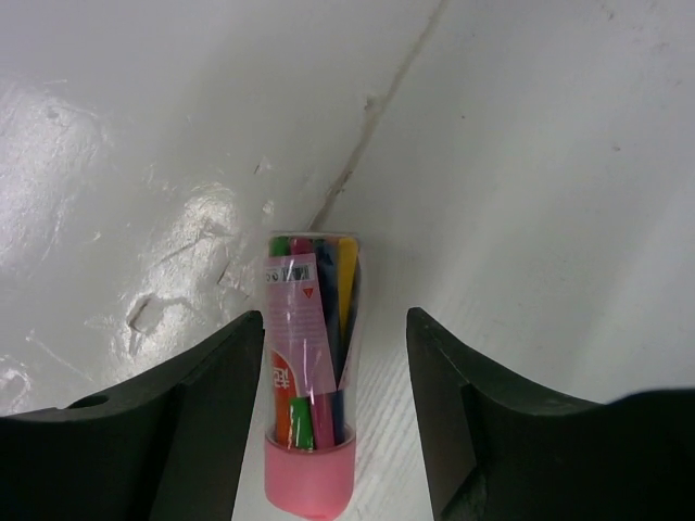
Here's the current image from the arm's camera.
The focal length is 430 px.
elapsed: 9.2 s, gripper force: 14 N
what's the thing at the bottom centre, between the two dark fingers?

a clear tube of colored pens or crayons

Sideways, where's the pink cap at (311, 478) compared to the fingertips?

1.1 cm left

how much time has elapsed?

9.2 s

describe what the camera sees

Two black gripper fingers sit either side of a clear, pink-ended tube of colorful sticks on a scuffed white surface.

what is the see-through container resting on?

a scuffed white surface

